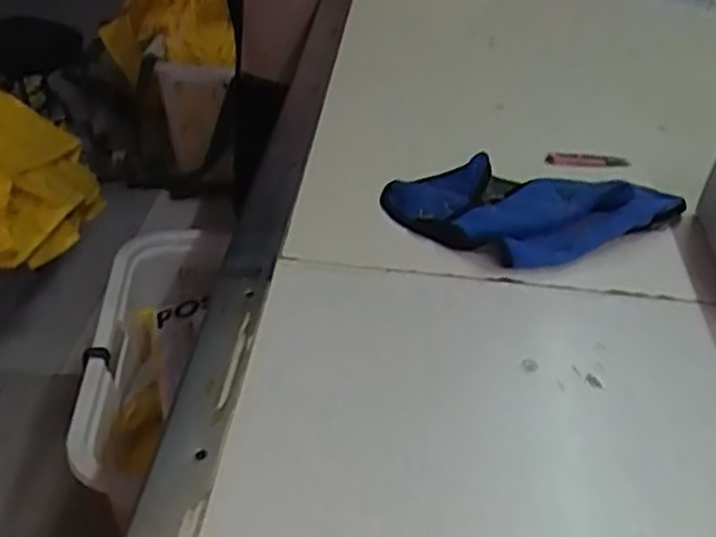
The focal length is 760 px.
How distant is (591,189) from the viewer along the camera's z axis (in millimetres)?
859

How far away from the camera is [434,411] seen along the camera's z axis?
63.8 centimetres

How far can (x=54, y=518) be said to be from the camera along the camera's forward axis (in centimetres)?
158.6

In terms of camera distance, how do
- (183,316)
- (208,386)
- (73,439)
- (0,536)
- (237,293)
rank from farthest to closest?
(0,536), (183,316), (73,439), (237,293), (208,386)

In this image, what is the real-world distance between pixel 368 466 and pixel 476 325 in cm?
19.0

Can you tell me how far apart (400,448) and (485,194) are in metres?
0.367

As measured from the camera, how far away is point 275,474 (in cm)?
57.2

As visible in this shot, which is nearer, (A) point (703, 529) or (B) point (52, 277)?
(A) point (703, 529)

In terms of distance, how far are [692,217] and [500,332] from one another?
0.337 meters

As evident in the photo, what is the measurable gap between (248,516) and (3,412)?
1342 millimetres

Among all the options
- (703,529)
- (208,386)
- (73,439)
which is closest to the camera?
(703,529)

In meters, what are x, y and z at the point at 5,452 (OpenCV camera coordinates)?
(-0.759, 0.395, 1.638)

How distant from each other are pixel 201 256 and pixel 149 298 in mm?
167

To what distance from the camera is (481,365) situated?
68.2cm

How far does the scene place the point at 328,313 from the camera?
0.725m

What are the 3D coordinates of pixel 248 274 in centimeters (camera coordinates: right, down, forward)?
(-11.0, 0.6, 76.7)

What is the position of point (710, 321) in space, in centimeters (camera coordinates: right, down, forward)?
(34.7, 5.2, 74.9)

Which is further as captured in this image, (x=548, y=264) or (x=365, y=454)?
(x=548, y=264)

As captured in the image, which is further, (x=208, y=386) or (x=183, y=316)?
(x=183, y=316)

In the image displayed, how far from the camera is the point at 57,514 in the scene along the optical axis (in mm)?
1583

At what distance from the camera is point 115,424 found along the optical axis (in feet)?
4.014

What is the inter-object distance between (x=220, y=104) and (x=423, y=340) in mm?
2246

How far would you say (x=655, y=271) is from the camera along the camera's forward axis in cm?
79.4
